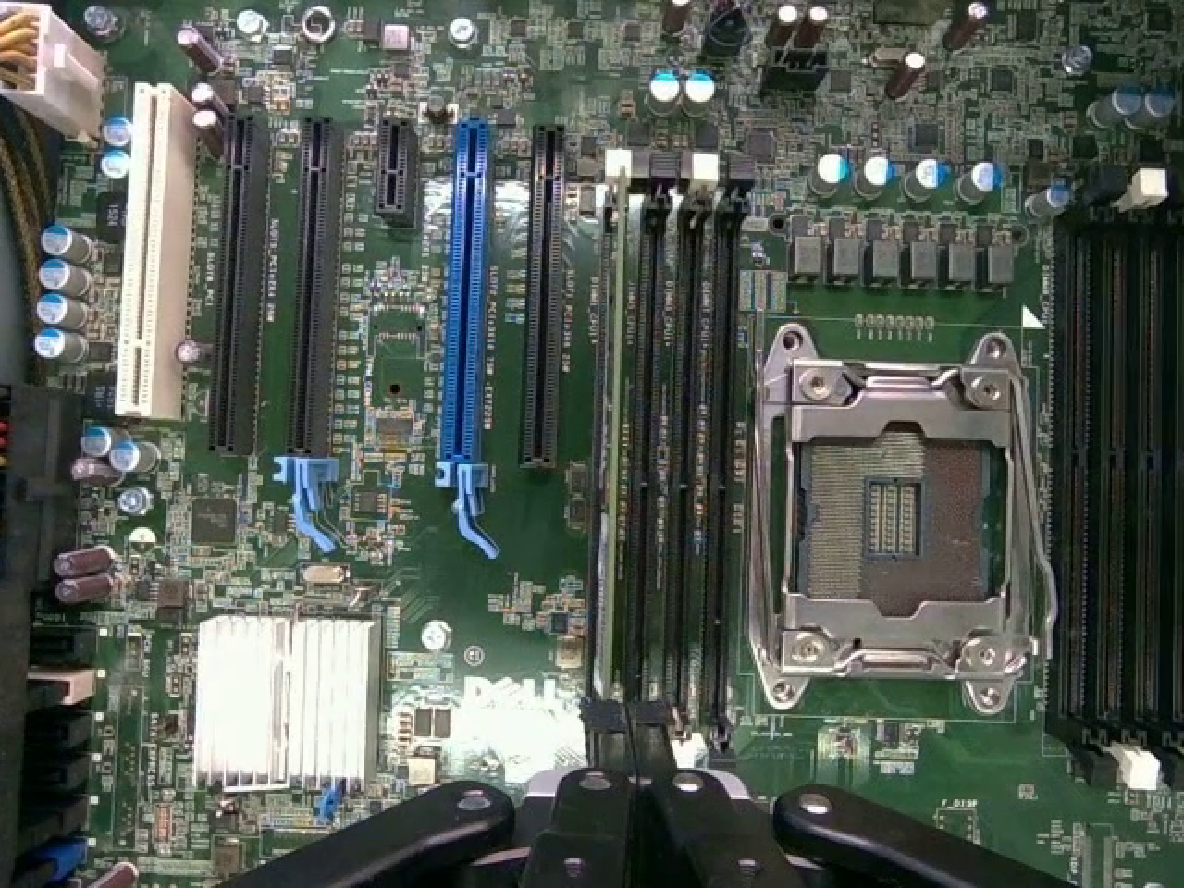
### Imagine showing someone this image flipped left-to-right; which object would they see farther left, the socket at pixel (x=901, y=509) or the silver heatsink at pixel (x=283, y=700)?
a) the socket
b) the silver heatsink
a) the socket

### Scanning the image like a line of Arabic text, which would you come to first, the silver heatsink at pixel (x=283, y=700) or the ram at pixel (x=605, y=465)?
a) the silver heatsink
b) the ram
b) the ram

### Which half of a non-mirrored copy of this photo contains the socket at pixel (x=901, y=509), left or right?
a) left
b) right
b) right

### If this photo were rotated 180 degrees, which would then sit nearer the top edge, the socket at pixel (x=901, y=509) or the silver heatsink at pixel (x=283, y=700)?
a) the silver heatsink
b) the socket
a) the silver heatsink

